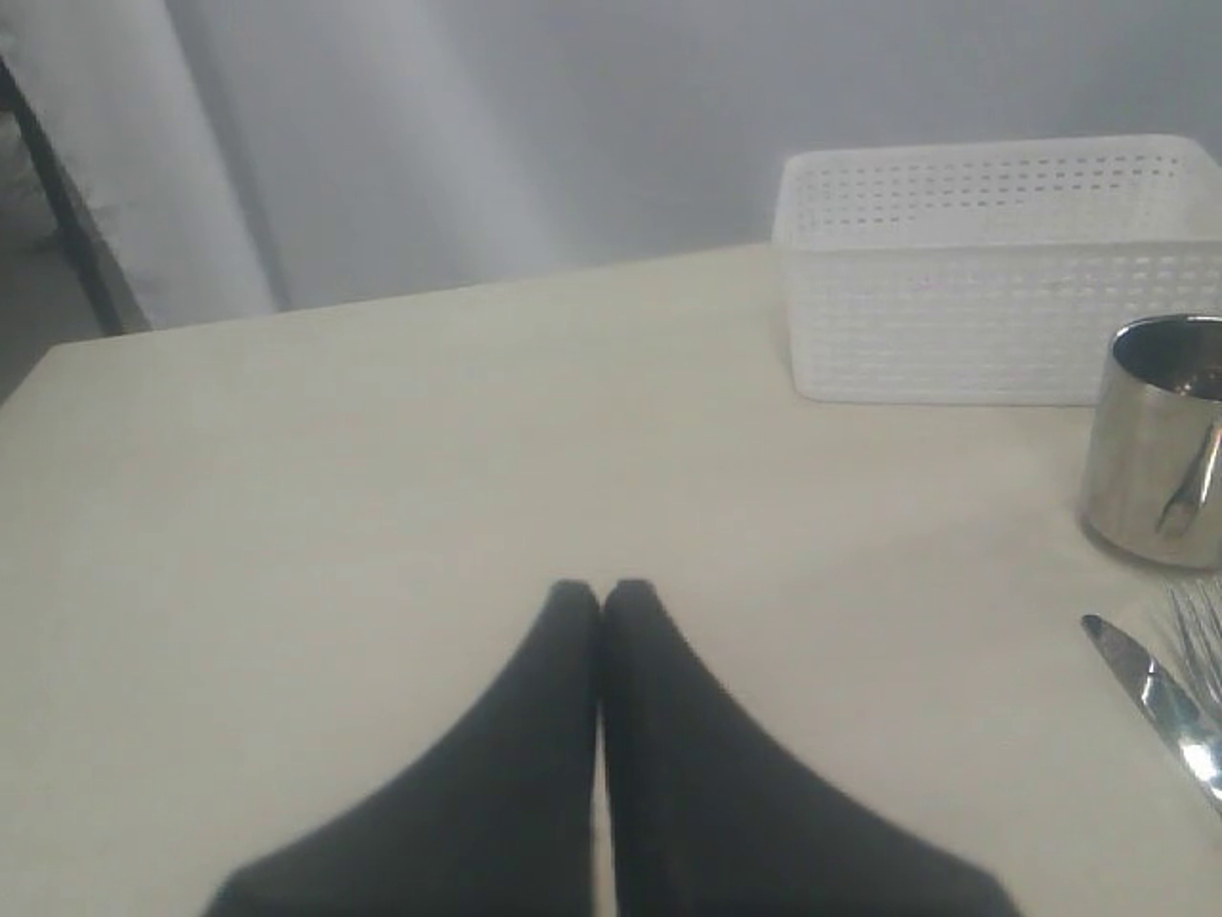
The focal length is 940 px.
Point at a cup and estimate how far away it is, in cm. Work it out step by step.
Location: (1158, 438)
Edge pixels: (1150, 318), (1150, 562)
Span in the image = 562 - 318 = 244 px
Physical span ≈ 9.4 cm
Distance = focal length * physical span / span in the image = 940 * 9.4 / 244 = 36.2 cm
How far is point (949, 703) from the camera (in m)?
0.330
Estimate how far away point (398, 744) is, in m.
0.341
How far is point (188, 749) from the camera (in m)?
0.350
